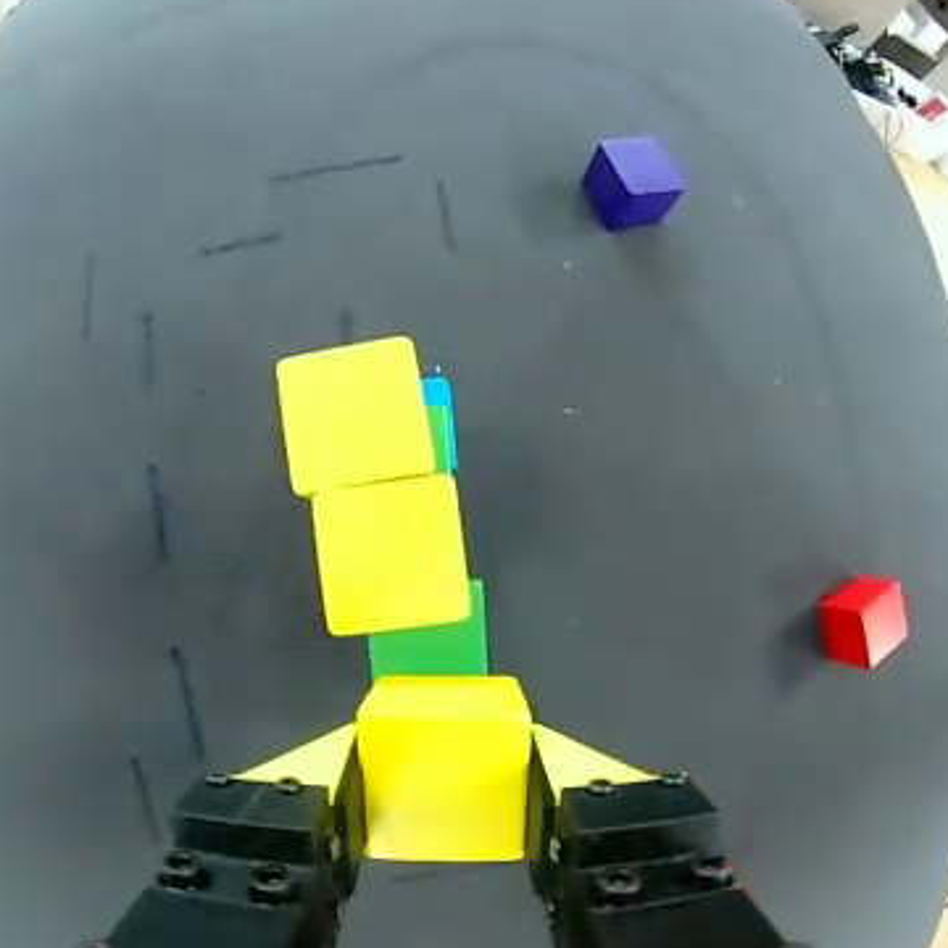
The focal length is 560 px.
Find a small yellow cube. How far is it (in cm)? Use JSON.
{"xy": [391, 538], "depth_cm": 11.2}
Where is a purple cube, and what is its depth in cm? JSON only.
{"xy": [635, 180], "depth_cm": 18.3}
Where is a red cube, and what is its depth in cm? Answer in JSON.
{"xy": [865, 614], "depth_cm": 18.1}
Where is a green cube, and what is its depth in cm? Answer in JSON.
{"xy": [443, 649], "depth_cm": 14.2}
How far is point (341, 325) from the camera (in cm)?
20.4
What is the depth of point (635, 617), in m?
0.205
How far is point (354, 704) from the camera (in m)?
0.197
